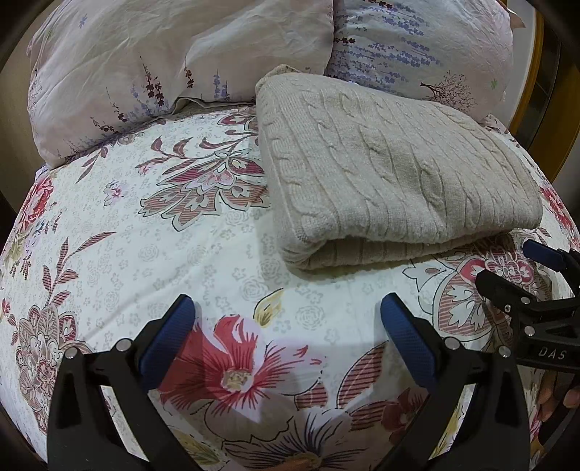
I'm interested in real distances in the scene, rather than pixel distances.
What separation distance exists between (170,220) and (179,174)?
51 millimetres

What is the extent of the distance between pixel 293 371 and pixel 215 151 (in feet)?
0.592

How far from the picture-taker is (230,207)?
14.8 cm

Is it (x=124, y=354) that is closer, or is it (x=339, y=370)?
(x=124, y=354)

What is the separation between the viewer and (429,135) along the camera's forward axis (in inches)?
5.27

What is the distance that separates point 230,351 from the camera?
98 mm

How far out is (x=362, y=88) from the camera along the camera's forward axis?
15.7 centimetres

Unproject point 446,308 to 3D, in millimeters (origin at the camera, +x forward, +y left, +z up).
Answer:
(108, -98, -44)

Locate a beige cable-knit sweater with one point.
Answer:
[395, 170]

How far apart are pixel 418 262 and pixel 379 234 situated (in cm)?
5.1

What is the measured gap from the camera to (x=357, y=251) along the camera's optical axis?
0.116 metres

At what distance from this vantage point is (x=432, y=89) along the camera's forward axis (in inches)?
9.65

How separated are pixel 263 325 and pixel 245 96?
0.252m

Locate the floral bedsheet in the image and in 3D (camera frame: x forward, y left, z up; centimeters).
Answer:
(145, 225), at (13.7, 10.4, 0.9)

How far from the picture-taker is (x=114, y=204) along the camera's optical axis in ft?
0.483

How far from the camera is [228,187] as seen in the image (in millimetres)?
158

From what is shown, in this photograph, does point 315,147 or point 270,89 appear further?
point 270,89

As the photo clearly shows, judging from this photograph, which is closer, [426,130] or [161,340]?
[161,340]

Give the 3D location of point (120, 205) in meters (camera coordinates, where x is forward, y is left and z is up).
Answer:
(0.147, 0.143, 0.028)
